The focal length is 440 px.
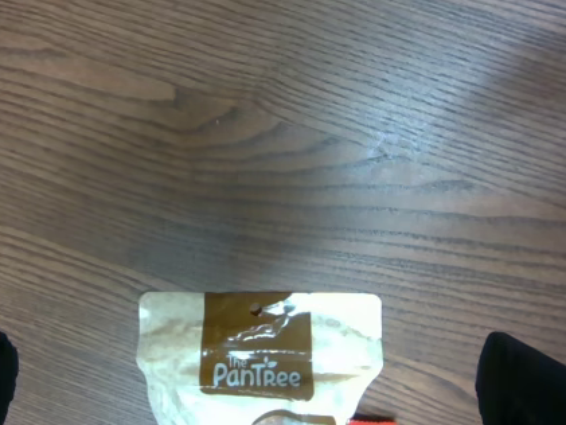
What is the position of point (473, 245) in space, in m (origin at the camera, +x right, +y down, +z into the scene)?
(0.116, 0.020, 0.281)

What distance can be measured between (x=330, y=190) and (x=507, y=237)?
111 mm

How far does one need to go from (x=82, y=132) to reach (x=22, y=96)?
45 mm

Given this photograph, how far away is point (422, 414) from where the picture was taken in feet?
1.00

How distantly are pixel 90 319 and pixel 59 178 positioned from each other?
0.10 meters

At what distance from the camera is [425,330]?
29.2 cm

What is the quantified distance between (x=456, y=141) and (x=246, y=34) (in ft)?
0.46

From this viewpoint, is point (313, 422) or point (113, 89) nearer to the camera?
point (113, 89)

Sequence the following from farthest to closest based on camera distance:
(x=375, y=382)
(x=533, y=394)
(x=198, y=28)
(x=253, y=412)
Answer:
1. (x=375, y=382)
2. (x=253, y=412)
3. (x=198, y=28)
4. (x=533, y=394)

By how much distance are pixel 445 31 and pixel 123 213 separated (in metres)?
0.22

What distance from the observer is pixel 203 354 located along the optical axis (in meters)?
0.27

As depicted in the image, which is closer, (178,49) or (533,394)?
(533,394)

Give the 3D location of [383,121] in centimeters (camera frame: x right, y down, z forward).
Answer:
(5.9, -5.4, 26.5)

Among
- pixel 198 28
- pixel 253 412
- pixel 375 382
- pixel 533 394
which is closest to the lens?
pixel 533 394

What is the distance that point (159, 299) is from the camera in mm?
287

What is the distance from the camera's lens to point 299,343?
27.9cm

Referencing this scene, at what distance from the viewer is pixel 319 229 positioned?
278mm

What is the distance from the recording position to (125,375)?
0.30 metres

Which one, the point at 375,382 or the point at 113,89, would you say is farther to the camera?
the point at 375,382

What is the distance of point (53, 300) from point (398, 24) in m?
0.28

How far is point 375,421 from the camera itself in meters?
0.30

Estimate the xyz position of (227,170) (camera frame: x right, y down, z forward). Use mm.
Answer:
(-35, -26, 271)

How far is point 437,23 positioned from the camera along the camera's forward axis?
25.5 centimetres
